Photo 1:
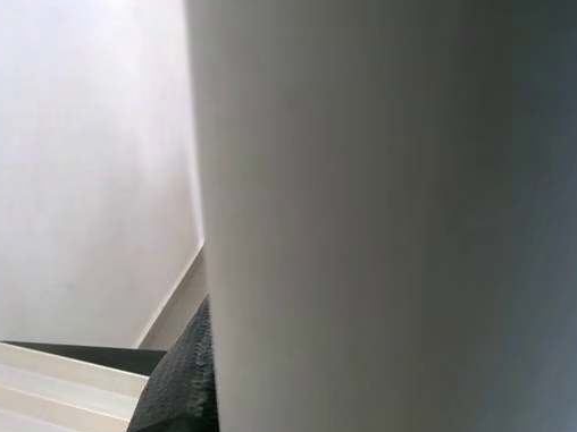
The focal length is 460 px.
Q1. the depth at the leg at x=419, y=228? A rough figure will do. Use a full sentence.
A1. Relative to the camera, the leg at x=419, y=228 sits at a depth of 0.05 metres.

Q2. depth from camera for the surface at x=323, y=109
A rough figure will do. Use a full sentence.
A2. The picture puts the surface at x=323, y=109 at a depth of 0.05 metres.

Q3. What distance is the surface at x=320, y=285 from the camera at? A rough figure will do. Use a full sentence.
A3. Seen from the camera, the surface at x=320, y=285 lies at a depth of 0.05 metres.

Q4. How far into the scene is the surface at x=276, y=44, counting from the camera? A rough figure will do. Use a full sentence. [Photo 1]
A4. The surface at x=276, y=44 appears at a camera distance of 0.06 metres.

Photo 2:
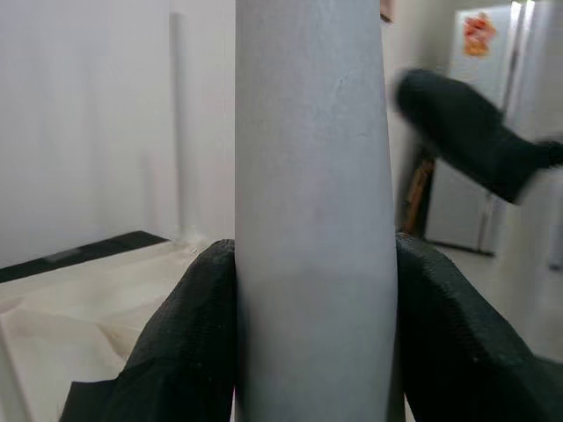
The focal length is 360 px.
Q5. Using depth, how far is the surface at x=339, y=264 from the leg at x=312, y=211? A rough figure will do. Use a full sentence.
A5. The vector from the surface at x=339, y=264 to the leg at x=312, y=211 has a length of 0.01 metres.

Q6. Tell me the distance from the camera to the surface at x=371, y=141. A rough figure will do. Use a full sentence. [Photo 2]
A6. The surface at x=371, y=141 has a depth from the camera of 0.07 metres.

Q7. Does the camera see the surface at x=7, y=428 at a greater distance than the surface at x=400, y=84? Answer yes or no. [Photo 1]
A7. Yes.

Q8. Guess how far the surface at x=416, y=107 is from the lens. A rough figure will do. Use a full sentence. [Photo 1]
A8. The range from the camera to the surface at x=416, y=107 is 0.05 metres.

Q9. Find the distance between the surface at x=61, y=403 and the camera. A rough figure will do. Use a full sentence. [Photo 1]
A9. The camera sees the surface at x=61, y=403 at a depth of 0.47 metres.

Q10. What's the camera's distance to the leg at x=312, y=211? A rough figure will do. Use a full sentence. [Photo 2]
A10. Seen from the camera, the leg at x=312, y=211 lies at a depth of 0.07 metres.

